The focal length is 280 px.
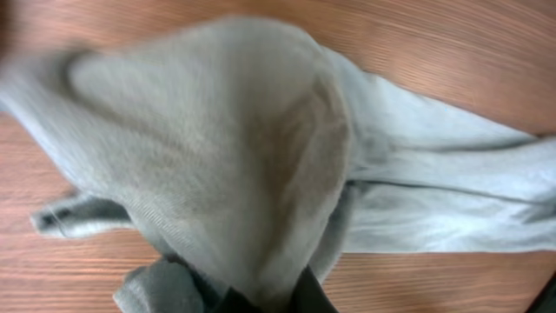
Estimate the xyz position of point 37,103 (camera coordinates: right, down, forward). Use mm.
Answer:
(-145, -32, 168)

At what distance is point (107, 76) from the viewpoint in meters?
0.174

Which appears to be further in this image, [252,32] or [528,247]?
[528,247]

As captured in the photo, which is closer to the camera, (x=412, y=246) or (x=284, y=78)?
(x=284, y=78)

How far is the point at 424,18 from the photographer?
223mm

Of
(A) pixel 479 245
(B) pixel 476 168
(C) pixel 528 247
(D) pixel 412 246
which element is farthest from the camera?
(C) pixel 528 247

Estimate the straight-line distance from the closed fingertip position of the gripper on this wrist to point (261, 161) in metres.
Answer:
0.133

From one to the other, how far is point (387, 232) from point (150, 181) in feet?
0.793

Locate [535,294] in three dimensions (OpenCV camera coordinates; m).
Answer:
(0.475, 0.253, 0.517)

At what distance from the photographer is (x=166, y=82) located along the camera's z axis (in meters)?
0.184

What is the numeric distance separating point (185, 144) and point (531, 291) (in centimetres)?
65.5

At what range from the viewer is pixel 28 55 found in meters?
0.158

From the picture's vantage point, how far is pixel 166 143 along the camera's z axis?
0.201 meters

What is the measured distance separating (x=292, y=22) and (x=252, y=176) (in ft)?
0.385

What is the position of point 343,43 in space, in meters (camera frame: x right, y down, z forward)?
(0.049, -0.085, 0.211)

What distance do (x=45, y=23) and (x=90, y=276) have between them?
187 millimetres

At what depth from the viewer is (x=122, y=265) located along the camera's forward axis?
23.1 cm

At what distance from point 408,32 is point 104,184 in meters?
0.258

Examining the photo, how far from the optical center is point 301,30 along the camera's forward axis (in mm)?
195

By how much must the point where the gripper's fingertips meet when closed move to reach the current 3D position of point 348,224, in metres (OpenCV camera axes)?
(0.070, 0.033, 0.182)

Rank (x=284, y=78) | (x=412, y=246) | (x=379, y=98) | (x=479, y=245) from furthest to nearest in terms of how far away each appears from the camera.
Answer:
(x=479, y=245) > (x=412, y=246) > (x=379, y=98) > (x=284, y=78)

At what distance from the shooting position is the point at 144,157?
20.1cm

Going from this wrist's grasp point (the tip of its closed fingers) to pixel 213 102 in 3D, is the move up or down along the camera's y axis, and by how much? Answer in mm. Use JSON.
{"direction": "up", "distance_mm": 72}

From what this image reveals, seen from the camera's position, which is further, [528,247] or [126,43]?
[528,247]

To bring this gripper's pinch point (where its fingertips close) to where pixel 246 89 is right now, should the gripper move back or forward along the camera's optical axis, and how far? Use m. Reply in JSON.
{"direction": "forward", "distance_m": 0.104}

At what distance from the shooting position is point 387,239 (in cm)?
31.3

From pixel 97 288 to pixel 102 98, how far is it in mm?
161
